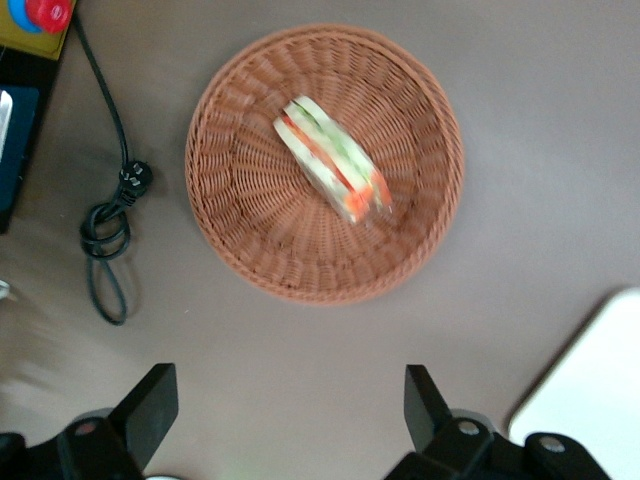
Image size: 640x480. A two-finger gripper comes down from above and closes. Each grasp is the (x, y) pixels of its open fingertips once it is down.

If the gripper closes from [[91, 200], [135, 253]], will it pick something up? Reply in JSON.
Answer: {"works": true}

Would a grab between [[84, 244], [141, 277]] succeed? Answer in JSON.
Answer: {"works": false, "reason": "slips"}

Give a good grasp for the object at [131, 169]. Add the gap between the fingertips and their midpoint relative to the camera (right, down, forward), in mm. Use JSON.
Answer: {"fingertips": [[80, 205], [139, 235]], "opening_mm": 82, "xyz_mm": [-268, -31, 487]}

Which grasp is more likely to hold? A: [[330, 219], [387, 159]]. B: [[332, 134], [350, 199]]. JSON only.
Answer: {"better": "A", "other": "finger_hits_object"}

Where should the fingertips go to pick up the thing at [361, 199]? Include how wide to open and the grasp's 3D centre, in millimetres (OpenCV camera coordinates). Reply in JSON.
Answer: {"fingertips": [[316, 189], [367, 144]], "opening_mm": 62, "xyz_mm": [18, -72, 360]}

